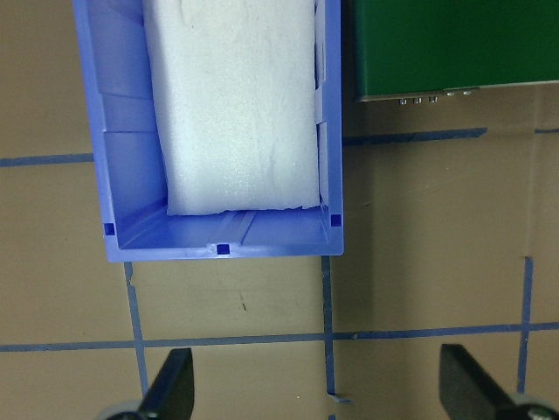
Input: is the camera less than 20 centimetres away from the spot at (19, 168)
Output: No.
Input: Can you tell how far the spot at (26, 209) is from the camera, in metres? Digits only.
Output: 0.476
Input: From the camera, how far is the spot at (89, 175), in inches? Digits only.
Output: 18.3
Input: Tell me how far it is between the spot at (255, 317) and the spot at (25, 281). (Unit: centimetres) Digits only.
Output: 28.6
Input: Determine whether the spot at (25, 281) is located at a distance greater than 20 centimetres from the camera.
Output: Yes.
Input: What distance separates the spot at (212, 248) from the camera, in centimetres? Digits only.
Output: 33.9
